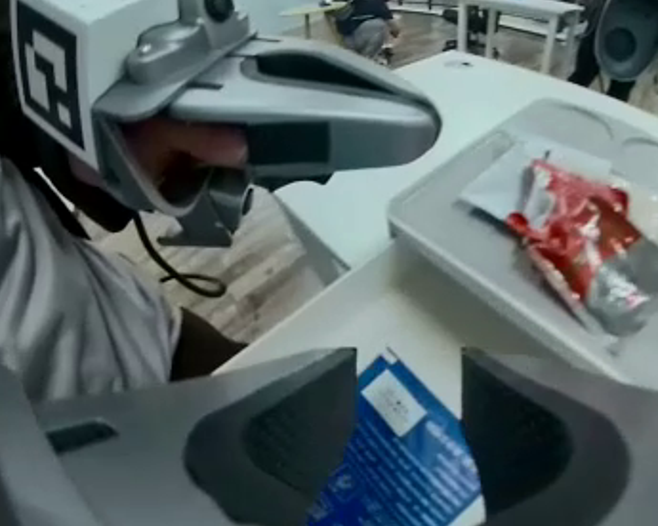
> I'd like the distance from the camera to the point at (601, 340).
99 millimeters
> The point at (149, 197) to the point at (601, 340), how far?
215 millimeters
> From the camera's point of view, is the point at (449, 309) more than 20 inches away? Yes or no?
No
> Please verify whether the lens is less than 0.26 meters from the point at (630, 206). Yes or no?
Yes
